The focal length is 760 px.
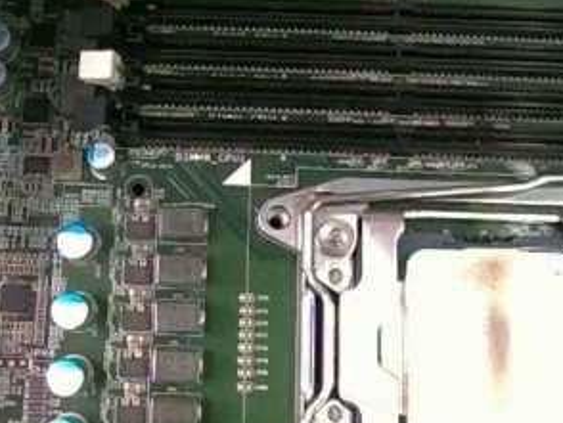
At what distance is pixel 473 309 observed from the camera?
0.550 feet

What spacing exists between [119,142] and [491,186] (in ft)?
0.280

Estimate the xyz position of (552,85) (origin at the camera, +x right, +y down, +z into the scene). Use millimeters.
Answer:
(65, -30, 184)

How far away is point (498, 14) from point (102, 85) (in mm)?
96

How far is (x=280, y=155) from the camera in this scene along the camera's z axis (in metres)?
0.177

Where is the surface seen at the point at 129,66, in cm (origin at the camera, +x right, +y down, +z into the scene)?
(-3.5, -3.3, 16.9)

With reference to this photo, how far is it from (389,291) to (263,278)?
0.092 feet

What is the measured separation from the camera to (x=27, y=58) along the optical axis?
17.6 centimetres

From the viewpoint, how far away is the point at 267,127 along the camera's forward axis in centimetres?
17.6

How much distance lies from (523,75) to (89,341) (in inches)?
4.67

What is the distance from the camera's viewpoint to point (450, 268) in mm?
169

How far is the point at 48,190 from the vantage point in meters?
0.172

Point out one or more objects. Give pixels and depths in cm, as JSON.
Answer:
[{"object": "cpu cover", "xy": [343, 322], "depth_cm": 16.7}]

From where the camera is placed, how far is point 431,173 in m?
0.179

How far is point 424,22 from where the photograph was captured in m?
0.183
